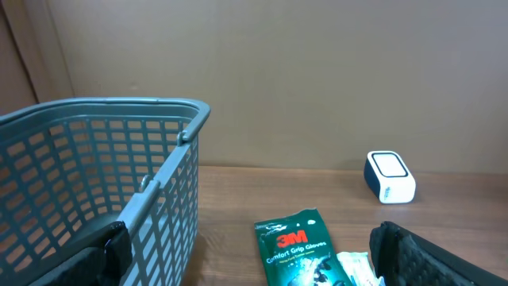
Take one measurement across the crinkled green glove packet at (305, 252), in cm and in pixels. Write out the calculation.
Actual size ≈ 12.6 cm
Edge pixels: (263, 264), (332, 246)
Size in the image = √((332 − 263)² + (264 − 246)²) = 71 px
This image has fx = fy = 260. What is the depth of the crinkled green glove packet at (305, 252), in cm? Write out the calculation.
Distance = focal length × actual size ÷ size in the image = 260 × 12.6 ÷ 71 = 46.1 cm
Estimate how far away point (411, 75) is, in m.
0.648
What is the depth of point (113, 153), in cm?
50.2
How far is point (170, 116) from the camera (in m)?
0.453
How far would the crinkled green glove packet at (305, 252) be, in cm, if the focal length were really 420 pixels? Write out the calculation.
Distance = focal length × actual size ÷ size in the image = 420 × 12.6 ÷ 71 = 74.5 cm
